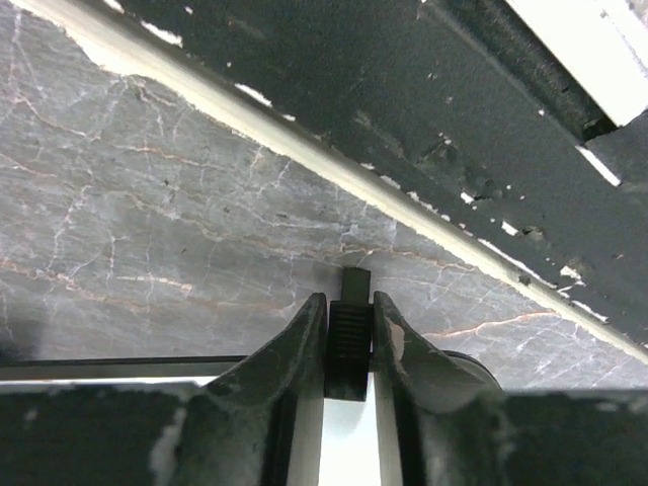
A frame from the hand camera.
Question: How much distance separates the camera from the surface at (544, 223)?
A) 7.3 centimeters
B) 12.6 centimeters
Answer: B) 12.6 centimeters

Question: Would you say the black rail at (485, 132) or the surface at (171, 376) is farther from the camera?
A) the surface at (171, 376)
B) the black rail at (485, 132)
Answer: A) the surface at (171, 376)

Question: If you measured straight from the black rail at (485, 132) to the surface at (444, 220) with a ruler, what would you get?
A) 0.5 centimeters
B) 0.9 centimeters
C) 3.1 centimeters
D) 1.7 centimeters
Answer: C) 3.1 centimeters

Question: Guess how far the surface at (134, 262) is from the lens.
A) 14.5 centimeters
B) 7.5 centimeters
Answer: A) 14.5 centimeters

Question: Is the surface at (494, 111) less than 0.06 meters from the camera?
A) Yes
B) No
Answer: B) No

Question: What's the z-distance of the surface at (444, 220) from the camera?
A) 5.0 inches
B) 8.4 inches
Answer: A) 5.0 inches

